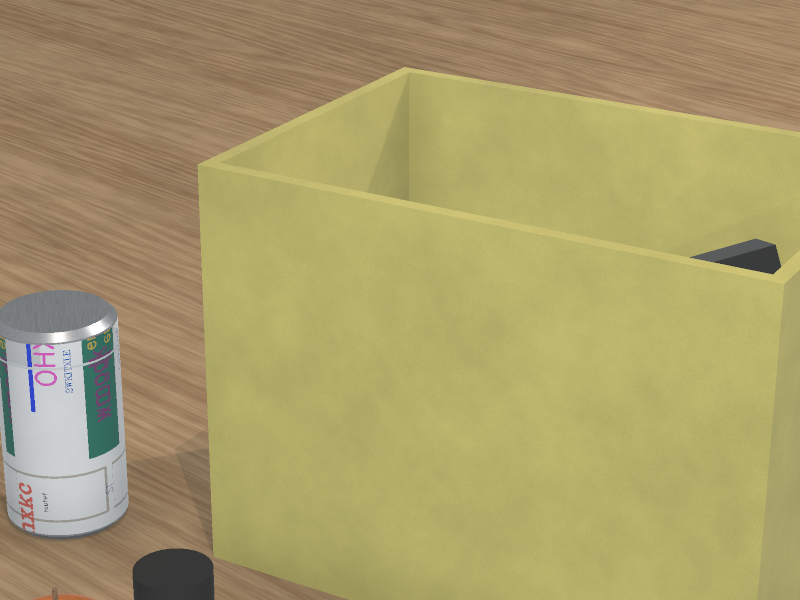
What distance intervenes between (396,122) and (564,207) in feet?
0.352

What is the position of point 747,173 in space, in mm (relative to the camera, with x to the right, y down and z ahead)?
(181, -66, 1010)

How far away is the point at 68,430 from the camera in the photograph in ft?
3.344

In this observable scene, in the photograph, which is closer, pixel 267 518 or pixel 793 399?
pixel 793 399

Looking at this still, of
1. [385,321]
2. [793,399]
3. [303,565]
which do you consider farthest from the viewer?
[303,565]

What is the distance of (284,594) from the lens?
3.269ft

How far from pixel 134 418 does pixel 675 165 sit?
0.374 meters

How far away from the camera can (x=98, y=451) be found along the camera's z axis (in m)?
1.033

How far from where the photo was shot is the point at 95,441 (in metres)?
1.029

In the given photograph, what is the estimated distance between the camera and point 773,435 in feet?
2.744

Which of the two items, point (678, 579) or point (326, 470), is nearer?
point (678, 579)

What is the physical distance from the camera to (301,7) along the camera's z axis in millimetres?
2113

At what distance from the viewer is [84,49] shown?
1955mm

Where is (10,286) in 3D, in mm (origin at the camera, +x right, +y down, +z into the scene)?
(-277, -10, 1378)

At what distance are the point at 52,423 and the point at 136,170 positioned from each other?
24.42 inches

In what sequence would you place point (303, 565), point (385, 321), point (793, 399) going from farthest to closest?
1. point (303, 565)
2. point (385, 321)
3. point (793, 399)

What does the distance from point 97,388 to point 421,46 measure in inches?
39.83

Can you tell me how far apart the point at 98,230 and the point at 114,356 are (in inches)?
18.40

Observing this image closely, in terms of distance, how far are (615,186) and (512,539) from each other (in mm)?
226

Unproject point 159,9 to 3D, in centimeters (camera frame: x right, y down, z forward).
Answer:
(-26.1, -31.5, 210.4)

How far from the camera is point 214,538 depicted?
1026mm

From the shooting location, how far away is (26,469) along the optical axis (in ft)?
3.382

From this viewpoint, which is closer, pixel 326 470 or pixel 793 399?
pixel 793 399
